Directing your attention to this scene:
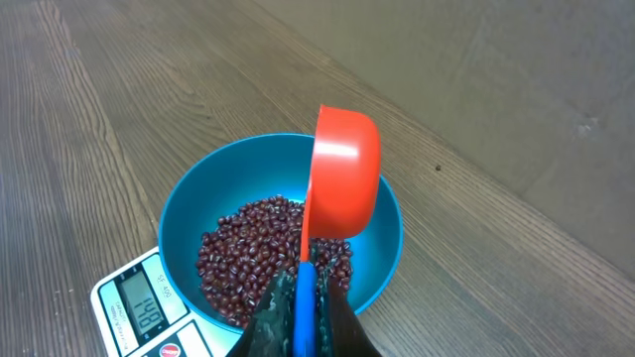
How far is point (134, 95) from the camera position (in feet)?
1.581

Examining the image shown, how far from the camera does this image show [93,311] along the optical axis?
271mm

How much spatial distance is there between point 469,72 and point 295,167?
252mm

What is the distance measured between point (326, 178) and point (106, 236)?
0.961ft

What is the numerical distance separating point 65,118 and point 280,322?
511 millimetres

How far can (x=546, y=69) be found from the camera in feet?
1.051

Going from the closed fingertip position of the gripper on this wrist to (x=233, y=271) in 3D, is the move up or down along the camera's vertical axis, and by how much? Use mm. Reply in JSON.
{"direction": "down", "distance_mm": 35}

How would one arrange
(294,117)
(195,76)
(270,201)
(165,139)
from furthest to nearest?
(195,76)
(294,117)
(165,139)
(270,201)

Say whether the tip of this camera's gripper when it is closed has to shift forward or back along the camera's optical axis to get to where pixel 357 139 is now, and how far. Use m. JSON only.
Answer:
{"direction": "forward", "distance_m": 0.036}

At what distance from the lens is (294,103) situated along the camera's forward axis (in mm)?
497

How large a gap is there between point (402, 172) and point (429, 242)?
10.4cm

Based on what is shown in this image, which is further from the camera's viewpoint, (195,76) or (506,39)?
(195,76)

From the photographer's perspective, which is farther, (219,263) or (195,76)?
(195,76)

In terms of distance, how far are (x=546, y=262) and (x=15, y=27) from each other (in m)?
0.926

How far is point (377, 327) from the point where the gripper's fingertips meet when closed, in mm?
215

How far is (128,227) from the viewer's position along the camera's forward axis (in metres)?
0.329

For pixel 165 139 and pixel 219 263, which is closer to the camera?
pixel 219 263

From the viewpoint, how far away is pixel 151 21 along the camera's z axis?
2.176ft

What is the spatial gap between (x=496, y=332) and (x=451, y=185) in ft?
0.570

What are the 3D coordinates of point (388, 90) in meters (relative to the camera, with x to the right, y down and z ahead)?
(0.117, -0.138, 0.514)

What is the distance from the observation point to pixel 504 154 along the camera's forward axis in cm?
39.1

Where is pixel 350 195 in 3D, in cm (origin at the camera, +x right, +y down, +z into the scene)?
(1.4, 0.8, 13.0)

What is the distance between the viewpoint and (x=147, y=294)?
0.877ft

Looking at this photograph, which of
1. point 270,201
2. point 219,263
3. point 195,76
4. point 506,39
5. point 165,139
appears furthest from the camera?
point 195,76

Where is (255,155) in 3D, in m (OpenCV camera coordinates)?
(-0.053, -0.019, 0.288)

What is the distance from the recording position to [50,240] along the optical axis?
1.030 feet

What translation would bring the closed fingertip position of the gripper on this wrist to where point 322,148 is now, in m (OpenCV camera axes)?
(0.003, -0.046, 0.034)
